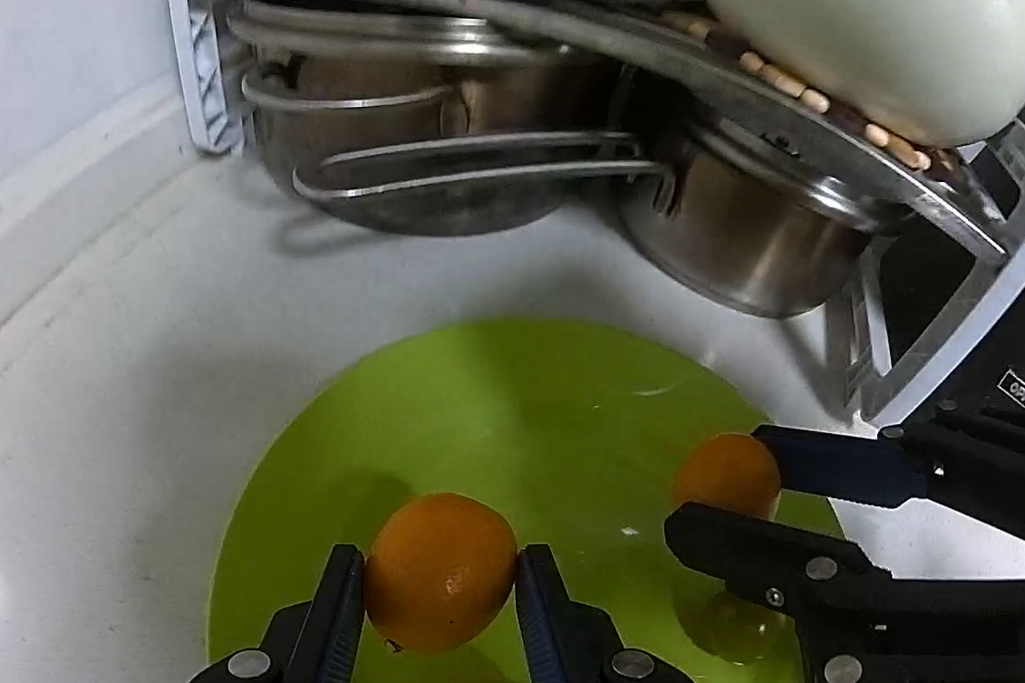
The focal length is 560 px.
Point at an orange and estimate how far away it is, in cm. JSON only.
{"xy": [443, 557], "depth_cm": 11.1}
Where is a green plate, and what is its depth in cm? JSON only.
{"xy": [569, 427], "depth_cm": 20.3}
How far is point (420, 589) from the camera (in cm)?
10.8
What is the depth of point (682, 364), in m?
0.21
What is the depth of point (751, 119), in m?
0.19
